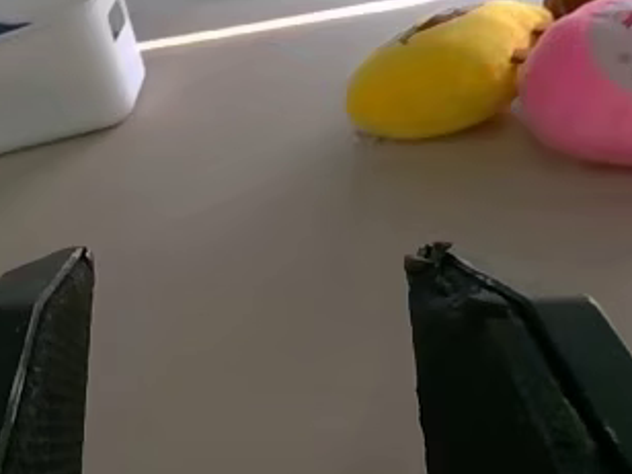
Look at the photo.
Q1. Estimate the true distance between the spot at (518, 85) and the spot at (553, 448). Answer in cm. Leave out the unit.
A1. 30.7

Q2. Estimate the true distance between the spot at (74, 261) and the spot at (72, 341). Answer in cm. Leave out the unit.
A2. 1.2

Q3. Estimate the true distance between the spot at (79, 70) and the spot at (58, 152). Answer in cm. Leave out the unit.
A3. 5.5

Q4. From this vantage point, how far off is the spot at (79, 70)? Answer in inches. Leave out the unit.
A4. 19.2

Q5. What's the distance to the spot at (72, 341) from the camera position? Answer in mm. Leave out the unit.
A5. 82

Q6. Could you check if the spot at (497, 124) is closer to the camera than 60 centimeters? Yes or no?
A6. Yes

